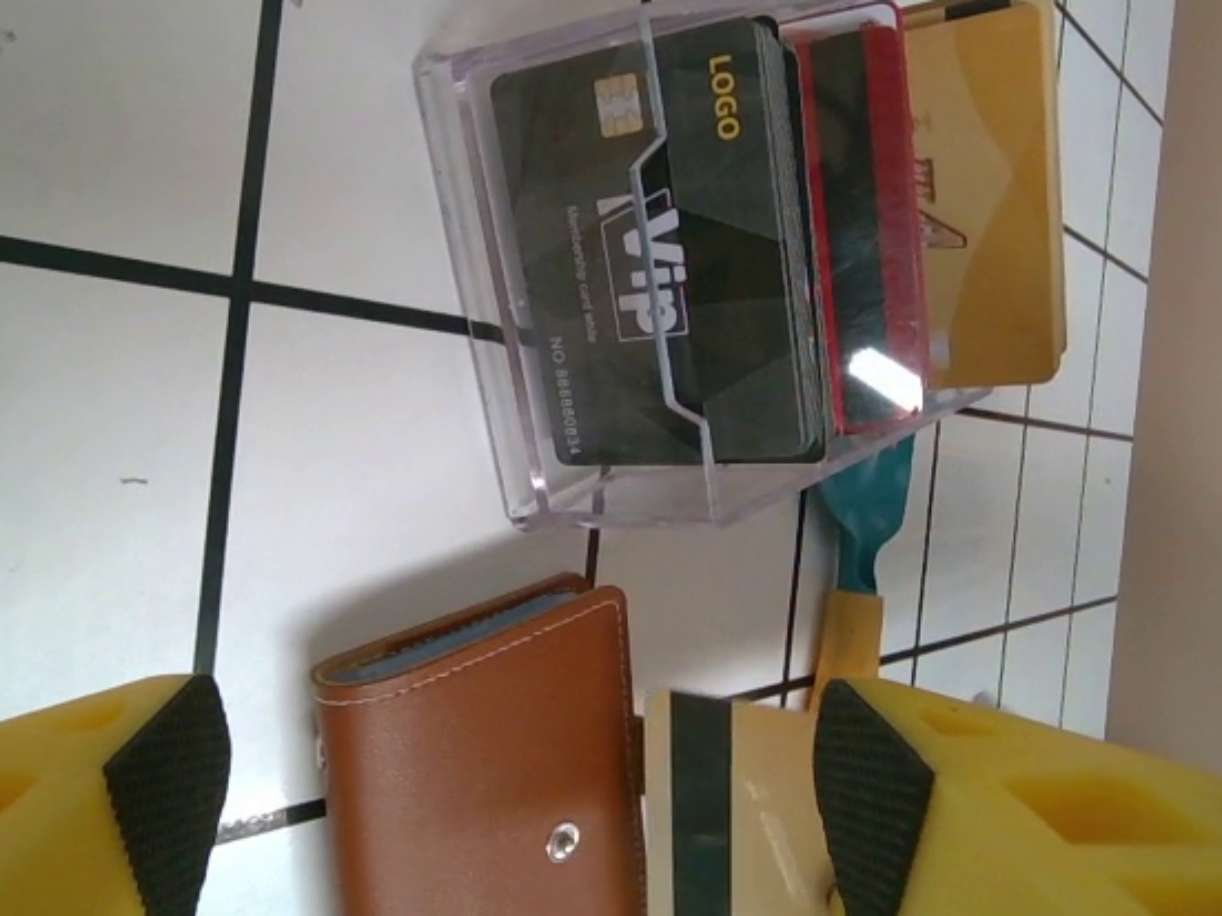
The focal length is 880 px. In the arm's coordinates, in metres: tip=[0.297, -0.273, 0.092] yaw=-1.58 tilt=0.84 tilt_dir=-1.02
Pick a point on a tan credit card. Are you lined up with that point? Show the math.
Tan credit card: pixel (979, 47)
Going straight down, the gripper lands at: (194, 571)
Gap right in the picture ≈ 0.148 m
Gap up in the picture ≈ 0.105 m
Picture right, in the arm's axes = (cos(yaw), sin(yaw)) = (cos(-1.58), sin(-1.58)) = (-0.009, -1.000)
Picture up, in the arm's axes = (-sin(yaw), cos(yaw)) = (1.000, -0.009)
Move = gap right × picture right + gap up × picture up = 0.148 × (-0.009, -1.000) + 0.105 × (1.000, -0.009) = (0.104, -0.149) m
New position = tip + move = (0.297, -0.273) + (0.104, -0.149) = (0.401, -0.422) m
Distance to move = √(0.104² + (-0.149)²) = 0.182 m
Lined up (within 0.02 m)? 0.182 ≥ 0.02, so no
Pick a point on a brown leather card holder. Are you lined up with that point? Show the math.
Brown leather card holder: pixel (475, 726)
Going straight down, the gripper lands at: (194, 571)
Gap right in the picture ≈ 0.048 m
Gap up in the picture ≈ -0.037 m
Picture right, in the arm's axes = (cos(yaw), sin(yaw)) = (cos(-1.58), sin(-1.58)) = (-0.009, -1.000)
Picture up, in the arm's axes = (-sin(yaw), cos(yaw)) = (1.000, -0.009)
Move = gap right × picture right + gap up × picture up = 0.048 × (-0.009, -1.000) + (-0.037) × (1.000, -0.009) = (-0.037, -0.048) m
New position = tip + move = (0.297, -0.273) + (-0.037, -0.048) = (0.260, -0.321) m
Distance to move = √((-0.037)² + (-0.048)²) = 0.061 m
Lined up (within 0.02 m)? 0.061 ≥ 0.02, so no
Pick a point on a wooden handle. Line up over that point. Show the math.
Wooden handle: pixel (850, 646)
Going straight down, the gripper lands at: (194, 571)
Gap right in the picture ≈ 0.214 m
Gap up in the picture ≈ -0.060 m
Picture right, in the arm's axes = (cos(yaw), sin(yaw)) = (cos(-1.58), sin(-1.58)) = (-0.009, -1.000)
Picture up, in the arm's axes = (-sin(yaw), cos(yaw)) = (1.000, -0.009)
Move = gap right × picture right + gap up × picture up = 0.214 × (-0.009, -1.000) + (-0.060) × (1.000, -0.009) = (-0.062, -0.213) m
New position = tip + move = (0.297, -0.273) + (-0.062, -0.213) = (0.235, -0.486) m
Distance to move = √((-0.062)² + (-0.213)²) = 0.222 m
Lined up already (within 0.02 m)? 0.222 ≥ 0.02, so no
